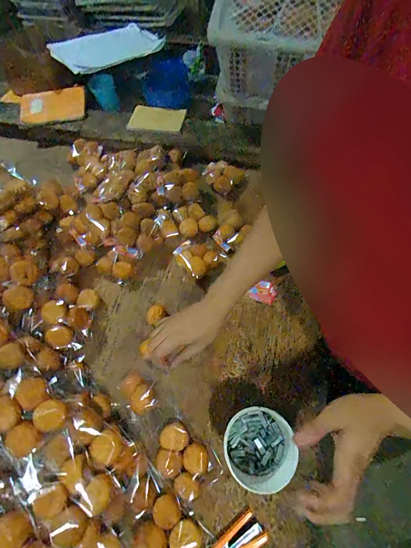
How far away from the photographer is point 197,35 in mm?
933

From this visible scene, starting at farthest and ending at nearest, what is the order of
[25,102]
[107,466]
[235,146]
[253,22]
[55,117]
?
[55,117] → [25,102] → [235,146] → [253,22] → [107,466]

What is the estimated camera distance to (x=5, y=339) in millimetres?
529

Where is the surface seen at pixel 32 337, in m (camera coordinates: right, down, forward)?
(-0.347, 0.128, 0.559)

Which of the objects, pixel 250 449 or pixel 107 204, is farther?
pixel 107 204

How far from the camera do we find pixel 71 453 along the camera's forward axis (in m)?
0.445

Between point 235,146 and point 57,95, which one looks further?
point 57,95

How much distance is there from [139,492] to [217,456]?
0.147m

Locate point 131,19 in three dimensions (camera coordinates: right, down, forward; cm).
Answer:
(-17.1, -58.8, 64.3)

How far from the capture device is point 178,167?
2.620 ft

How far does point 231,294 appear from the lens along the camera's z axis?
2.210 ft

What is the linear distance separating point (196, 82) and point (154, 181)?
0.536 meters

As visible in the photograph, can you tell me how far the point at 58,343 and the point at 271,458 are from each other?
47.1cm

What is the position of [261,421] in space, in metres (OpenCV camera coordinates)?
(0.103, 0.271, 0.513)

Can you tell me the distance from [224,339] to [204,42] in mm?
1012

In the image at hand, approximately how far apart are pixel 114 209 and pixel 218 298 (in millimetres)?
343

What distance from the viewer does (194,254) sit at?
697 millimetres

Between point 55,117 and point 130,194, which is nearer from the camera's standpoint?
point 130,194

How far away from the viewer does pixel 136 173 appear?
76.9 centimetres

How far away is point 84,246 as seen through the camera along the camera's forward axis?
695 mm

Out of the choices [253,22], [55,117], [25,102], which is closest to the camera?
[253,22]

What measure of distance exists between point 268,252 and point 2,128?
90.2 centimetres

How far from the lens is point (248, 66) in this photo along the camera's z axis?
25.45 inches
